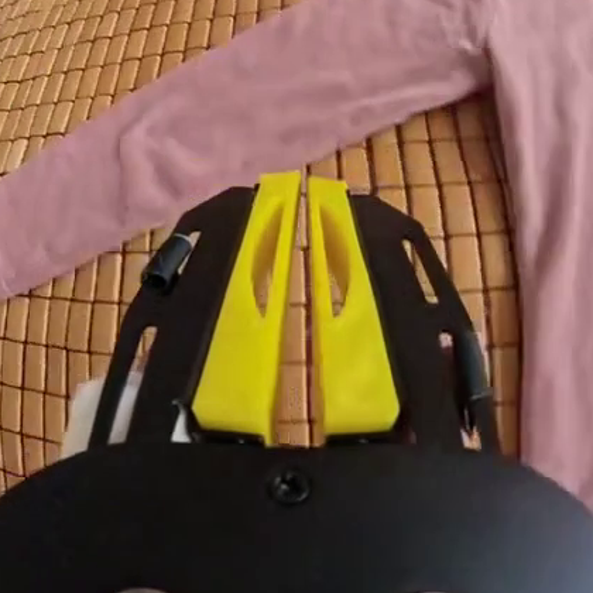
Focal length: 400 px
camera range to point column 499, row 74: 0.276 m
measured depth of point column 13, row 394: 0.293 m
viewer distance to point column 441, row 139: 0.277 m
